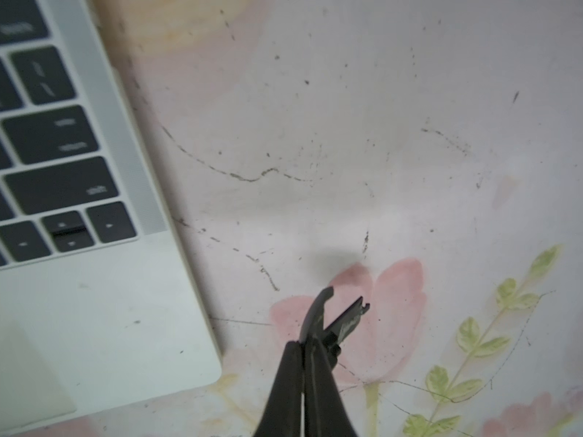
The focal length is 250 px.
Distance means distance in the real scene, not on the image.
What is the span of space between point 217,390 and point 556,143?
0.253 metres

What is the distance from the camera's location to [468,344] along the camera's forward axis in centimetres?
18.2

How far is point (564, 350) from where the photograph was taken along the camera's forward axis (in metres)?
0.198

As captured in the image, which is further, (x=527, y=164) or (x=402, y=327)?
(x=402, y=327)

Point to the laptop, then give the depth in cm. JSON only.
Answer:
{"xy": [67, 321], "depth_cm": 13.1}

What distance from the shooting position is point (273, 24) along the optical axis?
0.102 m

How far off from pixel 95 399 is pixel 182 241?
0.106 m

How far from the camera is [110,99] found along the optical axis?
0.099 metres

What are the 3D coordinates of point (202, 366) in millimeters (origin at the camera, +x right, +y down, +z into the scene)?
(-52, 81, 147)

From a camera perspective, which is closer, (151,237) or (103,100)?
(103,100)

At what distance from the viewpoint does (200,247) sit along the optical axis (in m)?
0.133

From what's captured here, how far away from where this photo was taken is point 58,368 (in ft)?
0.460

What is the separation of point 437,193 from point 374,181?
0.129 ft

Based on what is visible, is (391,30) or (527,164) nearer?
(391,30)

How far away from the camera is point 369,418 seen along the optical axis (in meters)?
0.198

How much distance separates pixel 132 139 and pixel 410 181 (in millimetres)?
135

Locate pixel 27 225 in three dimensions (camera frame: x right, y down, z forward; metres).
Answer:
(-0.116, 0.003, 0.113)

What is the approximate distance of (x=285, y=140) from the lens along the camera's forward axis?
118 mm
